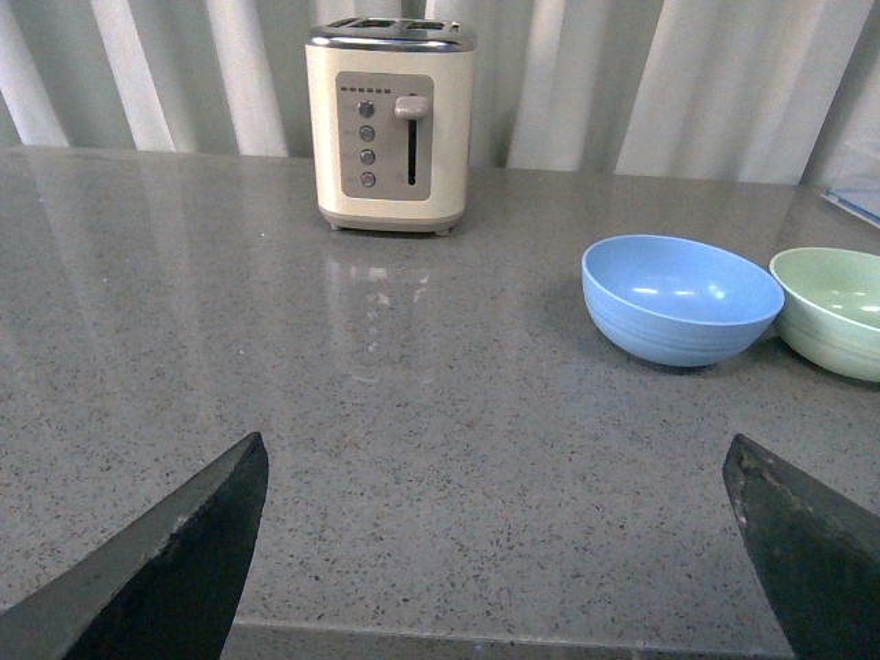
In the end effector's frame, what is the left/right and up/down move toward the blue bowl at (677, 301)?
Right by 17.8 cm, then down by 12.1 cm.
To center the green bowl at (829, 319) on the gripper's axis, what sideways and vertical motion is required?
Right by 24.1 cm, then down by 9.4 cm.
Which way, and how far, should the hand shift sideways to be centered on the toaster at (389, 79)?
Left by 5.1 cm.
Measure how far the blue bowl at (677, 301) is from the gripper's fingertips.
37.6 cm.
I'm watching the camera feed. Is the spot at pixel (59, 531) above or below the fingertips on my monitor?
Below.
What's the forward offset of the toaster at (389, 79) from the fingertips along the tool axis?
43.6 cm.
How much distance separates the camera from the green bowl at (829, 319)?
34.8 cm.
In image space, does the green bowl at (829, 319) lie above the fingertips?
Yes.
